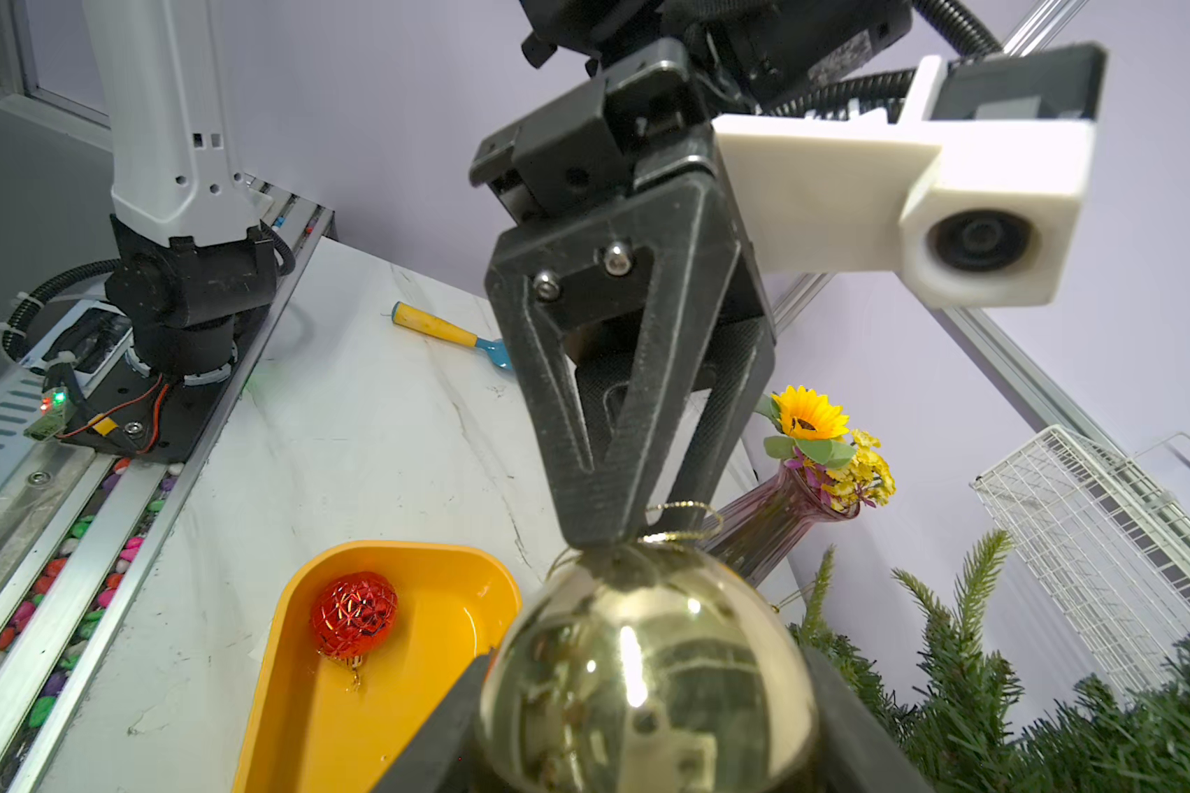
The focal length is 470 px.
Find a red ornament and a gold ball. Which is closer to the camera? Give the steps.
Red ornament: at (352, 619), depth ≈ 33.2 cm
Gold ball: at (646, 718), depth ≈ 5.6 cm
Comparison: 5.6 < 33.2
Closer: gold ball
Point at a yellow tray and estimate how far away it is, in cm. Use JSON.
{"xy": [324, 738], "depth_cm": 31.9}
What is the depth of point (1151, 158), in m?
0.499
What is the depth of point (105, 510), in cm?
33.6
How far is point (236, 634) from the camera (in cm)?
33.0
